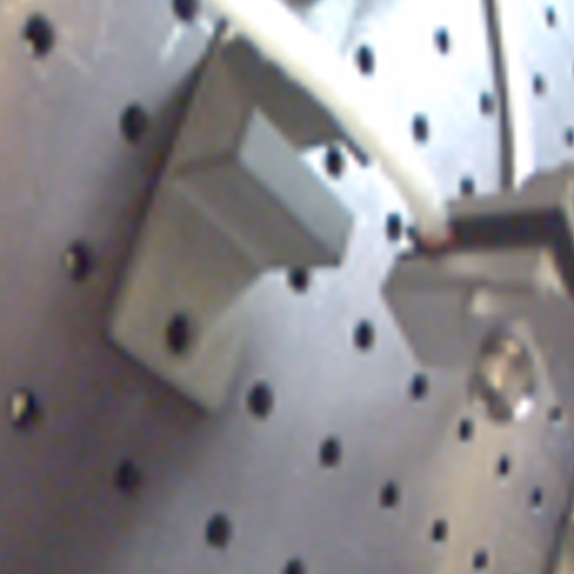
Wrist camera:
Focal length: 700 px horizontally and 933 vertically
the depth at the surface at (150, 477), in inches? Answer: roughly 5.6 in
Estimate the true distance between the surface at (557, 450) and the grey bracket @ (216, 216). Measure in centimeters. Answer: roughly 15.9 cm
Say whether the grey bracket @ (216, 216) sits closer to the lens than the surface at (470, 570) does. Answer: yep
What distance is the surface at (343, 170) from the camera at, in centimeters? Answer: roughly 17.6 cm
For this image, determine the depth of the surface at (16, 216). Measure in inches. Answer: roughly 4.9 in
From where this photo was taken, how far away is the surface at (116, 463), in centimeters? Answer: roughly 13.7 cm
